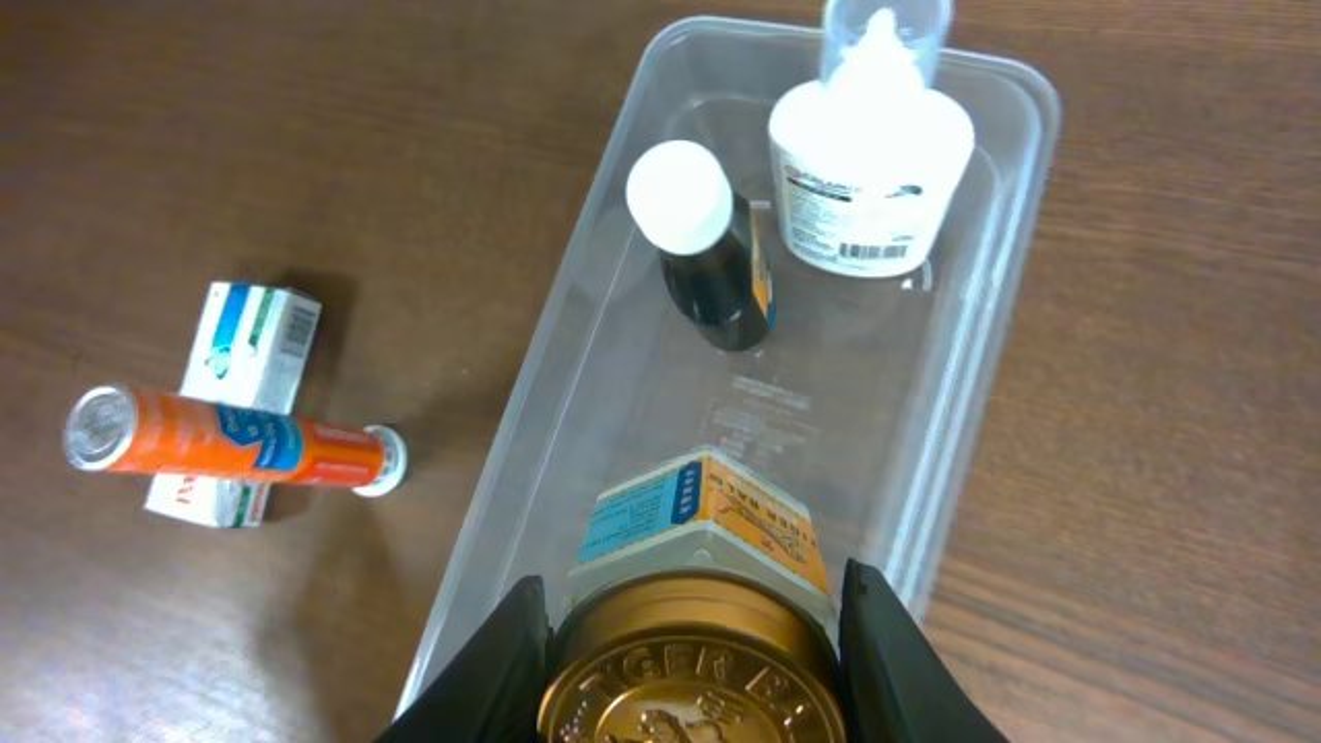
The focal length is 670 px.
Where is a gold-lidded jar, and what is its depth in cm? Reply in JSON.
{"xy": [694, 659], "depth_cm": 7.5}
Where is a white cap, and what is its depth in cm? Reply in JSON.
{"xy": [675, 192], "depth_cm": 20.2}
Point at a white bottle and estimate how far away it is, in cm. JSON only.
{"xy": [870, 131], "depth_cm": 19.9}
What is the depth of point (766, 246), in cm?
31.2
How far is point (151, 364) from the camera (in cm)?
38.9
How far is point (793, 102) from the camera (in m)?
0.214
